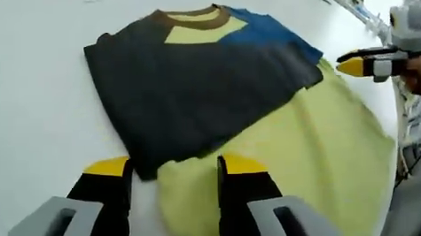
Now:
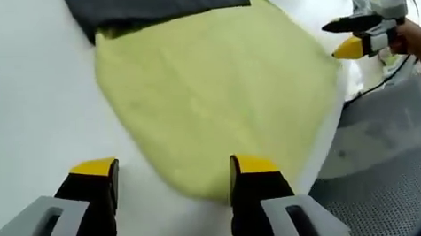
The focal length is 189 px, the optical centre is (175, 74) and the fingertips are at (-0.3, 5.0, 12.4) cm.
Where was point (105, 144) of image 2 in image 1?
out of view
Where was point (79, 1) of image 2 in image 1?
[109, 71]
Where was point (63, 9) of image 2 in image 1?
[85, 80]
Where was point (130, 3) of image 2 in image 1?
[185, 84]
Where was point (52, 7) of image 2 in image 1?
[71, 73]
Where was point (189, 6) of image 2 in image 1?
[269, 90]
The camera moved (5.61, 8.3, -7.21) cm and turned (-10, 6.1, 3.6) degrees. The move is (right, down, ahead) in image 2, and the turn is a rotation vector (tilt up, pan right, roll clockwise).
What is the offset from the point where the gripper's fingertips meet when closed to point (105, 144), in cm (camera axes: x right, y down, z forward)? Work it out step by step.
In image 1: out of view, so can't triangulate
Depth by eye ~ 13.6 cm
Right of the camera ~ -5.6 cm
Down from the camera ~ 5.6 cm
Offset = (right, down, depth) - fingertips = (-5.6, 5.6, 13.6) - (-0.3, 5.0, 12.4) = (-5.3, 0.6, 1.2) cm
Would closing now pinch that exact spot? no
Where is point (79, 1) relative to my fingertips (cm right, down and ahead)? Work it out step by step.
In image 1: (109, 71)
Lens distortion: too large to triangulate
Depth by eye ~ 22.2 cm
Right of the camera ~ -13.3 cm
Down from the camera ~ -10.2 cm
Offset = (right, down, depth) - fingertips = (-13.3, -10.2, 22.2) - (-0.3, 5.0, 12.4) = (-13.0, -15.2, 9.8) cm
Would closing now pinch that exact spot? no
